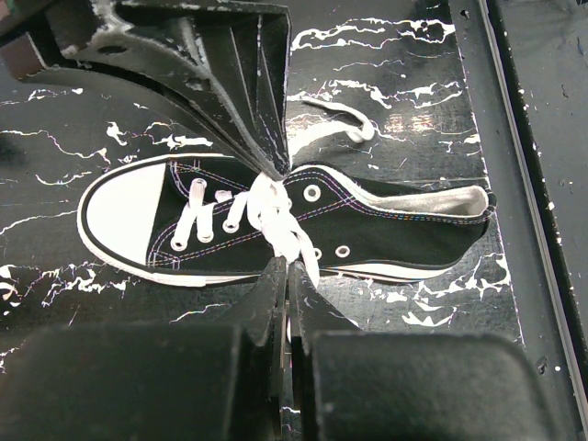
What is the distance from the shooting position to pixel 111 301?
24.6cm

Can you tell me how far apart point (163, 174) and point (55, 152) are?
0.107 metres

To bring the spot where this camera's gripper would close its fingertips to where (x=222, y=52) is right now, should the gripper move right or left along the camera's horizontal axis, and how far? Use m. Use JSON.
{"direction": "left", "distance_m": 0.025}

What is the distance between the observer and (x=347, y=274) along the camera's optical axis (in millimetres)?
255

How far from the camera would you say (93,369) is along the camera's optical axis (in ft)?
0.105

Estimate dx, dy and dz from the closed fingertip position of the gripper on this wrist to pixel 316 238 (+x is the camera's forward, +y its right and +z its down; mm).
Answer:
(67, 15, -10)

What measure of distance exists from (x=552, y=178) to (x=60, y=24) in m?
0.324

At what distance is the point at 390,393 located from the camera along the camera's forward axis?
36mm

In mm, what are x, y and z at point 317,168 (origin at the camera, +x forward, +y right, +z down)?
(201, 12, -31)

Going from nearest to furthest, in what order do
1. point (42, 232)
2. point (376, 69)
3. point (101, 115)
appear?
point (42, 232) → point (101, 115) → point (376, 69)

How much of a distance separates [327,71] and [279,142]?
0.481 feet

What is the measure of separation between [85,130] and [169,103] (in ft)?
0.567

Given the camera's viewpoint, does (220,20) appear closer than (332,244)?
Yes

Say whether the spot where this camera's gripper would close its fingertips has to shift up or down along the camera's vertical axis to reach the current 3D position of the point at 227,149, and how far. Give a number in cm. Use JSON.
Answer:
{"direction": "up", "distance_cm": 5.6}

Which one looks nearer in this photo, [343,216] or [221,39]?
[221,39]

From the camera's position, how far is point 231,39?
0.460 ft

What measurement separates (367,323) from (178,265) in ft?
0.532

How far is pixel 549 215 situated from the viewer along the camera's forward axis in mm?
274

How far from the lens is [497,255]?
265 millimetres

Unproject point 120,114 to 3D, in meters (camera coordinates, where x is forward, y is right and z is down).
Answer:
(0.277, -0.136, -0.085)

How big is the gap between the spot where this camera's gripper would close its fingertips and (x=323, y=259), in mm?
76

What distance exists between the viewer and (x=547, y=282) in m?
0.266

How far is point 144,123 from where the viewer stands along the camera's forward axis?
10.89 inches

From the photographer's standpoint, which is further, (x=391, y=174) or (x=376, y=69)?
(x=376, y=69)

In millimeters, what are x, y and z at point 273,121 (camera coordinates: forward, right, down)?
(176, -11, -50)

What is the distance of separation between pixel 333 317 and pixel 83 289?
0.735 ft

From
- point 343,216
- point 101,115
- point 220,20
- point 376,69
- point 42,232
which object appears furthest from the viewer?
point 376,69
